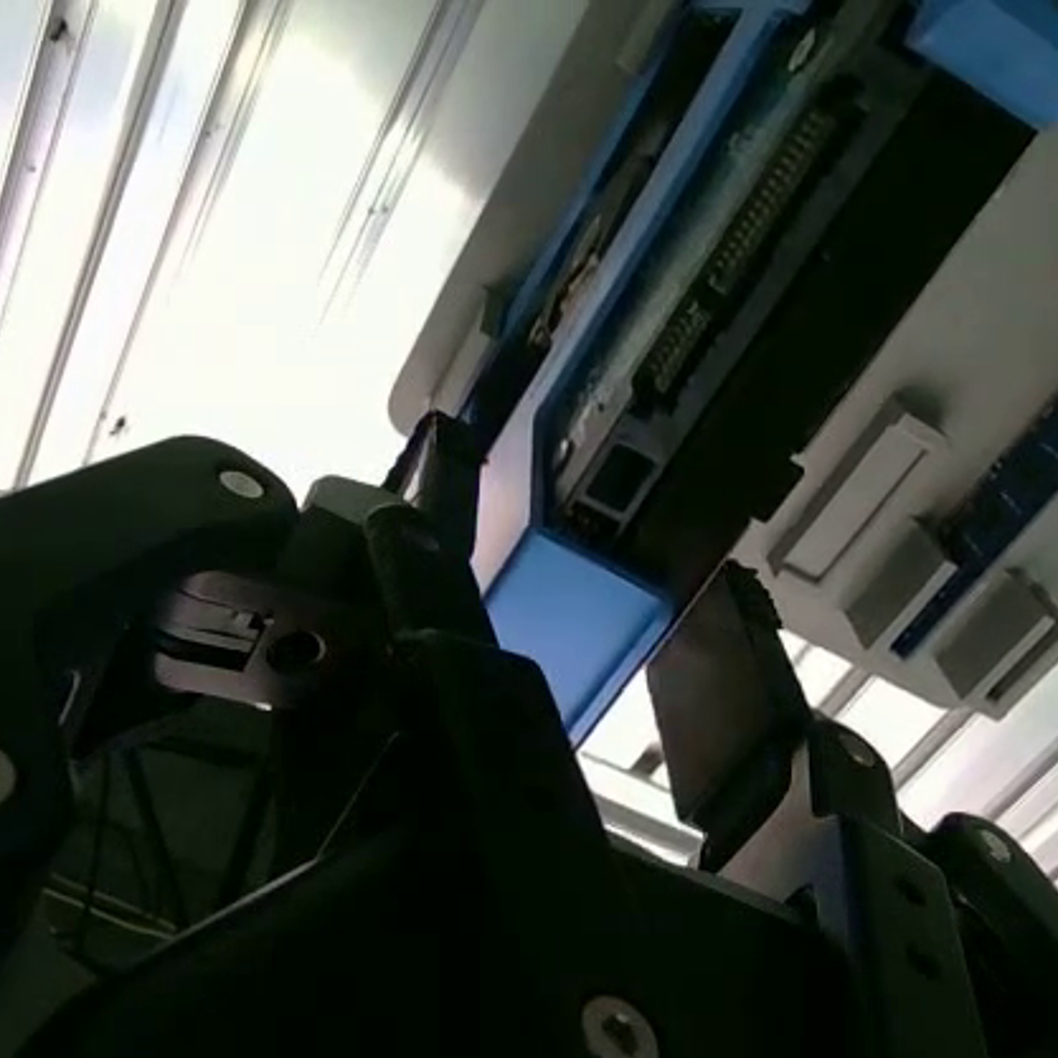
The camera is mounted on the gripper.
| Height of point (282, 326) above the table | 0 mm. |
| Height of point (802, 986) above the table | 211 mm. |
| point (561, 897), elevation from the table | 217 mm. |
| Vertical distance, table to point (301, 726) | 184 mm. |
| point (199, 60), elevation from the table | 0 mm. |
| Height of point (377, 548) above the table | 172 mm. |
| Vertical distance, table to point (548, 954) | 222 mm. |
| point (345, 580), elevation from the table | 176 mm. |
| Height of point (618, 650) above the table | 162 mm. |
